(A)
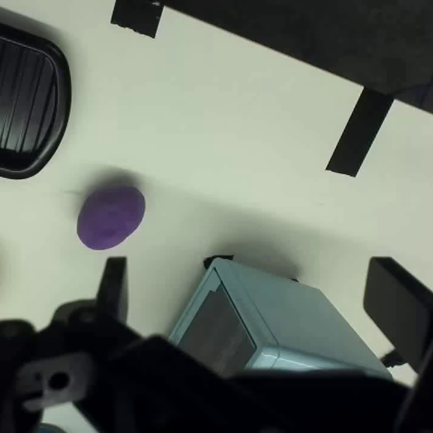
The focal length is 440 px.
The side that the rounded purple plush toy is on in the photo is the left.
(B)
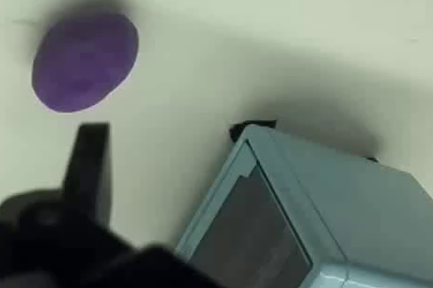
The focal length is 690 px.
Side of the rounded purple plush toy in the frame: left.
